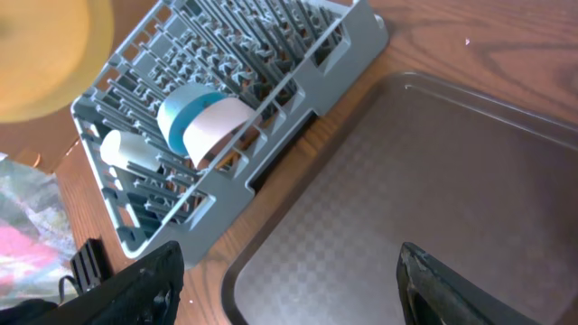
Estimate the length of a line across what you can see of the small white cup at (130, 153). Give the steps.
Real span ≈ 6.5 cm
Edges: (125, 170), (137, 135)
Apparent span = √((137 − 125)² + (170 − 135)²) = 37 px
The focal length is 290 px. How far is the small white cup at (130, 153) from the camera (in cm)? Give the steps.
Depth = focal length × real span ÷ apparent span = 290 × 6.5 ÷ 37 = 50.9 cm
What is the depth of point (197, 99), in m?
0.405
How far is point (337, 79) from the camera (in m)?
0.423
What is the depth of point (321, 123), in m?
0.445
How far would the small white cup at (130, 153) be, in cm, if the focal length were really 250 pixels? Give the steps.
Depth = focal length × real span ÷ apparent span = 250 × 6.5 ÷ 37 = 43.9 cm
